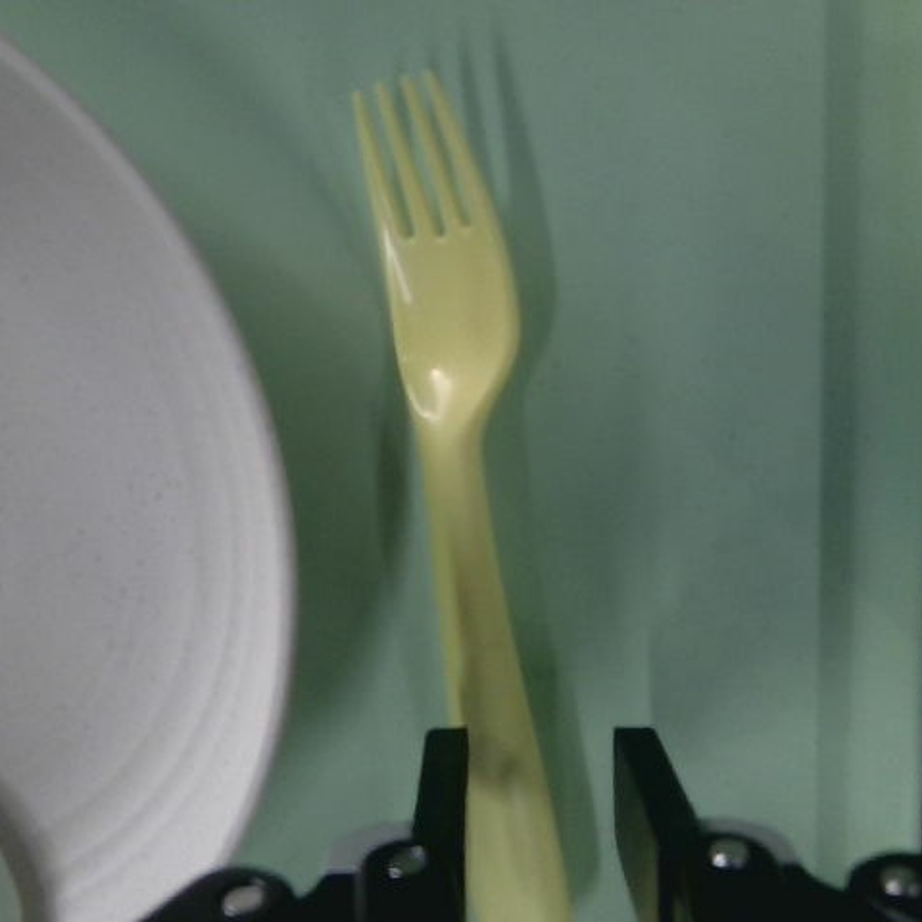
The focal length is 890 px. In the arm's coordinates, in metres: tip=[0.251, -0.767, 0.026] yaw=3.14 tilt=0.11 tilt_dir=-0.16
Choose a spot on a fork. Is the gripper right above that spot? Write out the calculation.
Fork: at (452, 289)
Spot straight below the gripper: (543, 763)
Error right in the picture ≈ -0.015 m
Error up in the picture ≈ 0.089 m
Picture right, in the arm's axes = (cos(yaw), sin(yaw)) = (cos(3.14), sin(3.14)) = (-1.000, 0.002)
Picture up, in the arm's axes = (-sin(yaw), cos(yaw)) = (-0.002, -1.000)
Move = error right × picture right + error up × picture up = -0.015 × (-1.000, 0.002) + 0.089 × (-0.002, -1.000) = (0.015, -0.089) m
Target = tip + move = (0.251, -0.767) + (0.015, -0.089) = (0.266, -0.856) m
Distance to move = √(0.015² + (-0.089)²) = 0.090 m
Lined up (within 0.02 m)? 0.090 ≥ 0.02, so no
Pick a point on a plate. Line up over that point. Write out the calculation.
Plate: at (75, 523)
Spot straight below the gripper: (543, 763)
Error right in the picture ≈ -0.091 m
Error up in the picture ≈ 0.047 m
Picture right, in the arm's axes = (cos(yaw), sin(yaw)) = (cos(3.14), sin(3.14)) = (-1.000, 0.002)
Picture up, in the arm's axes = (-sin(yaw), cos(yaw)) = (-0.002, -1.000)
Move = error right × picture right + error up × picture up = -0.091 × (-1.000, 0.002) + 0.047 × (-0.002, -1.000) = (0.091, -0.047) m
Target = tip + move = (0.251, -0.767) + (0.091, -0.047) = (0.342, -0.814) m
Distance to move = √(0.091² + (-0.047)²) = 0.102 m
Lined up to begin with (within 0.02 m)? 0.102 ≥ 0.02, so no
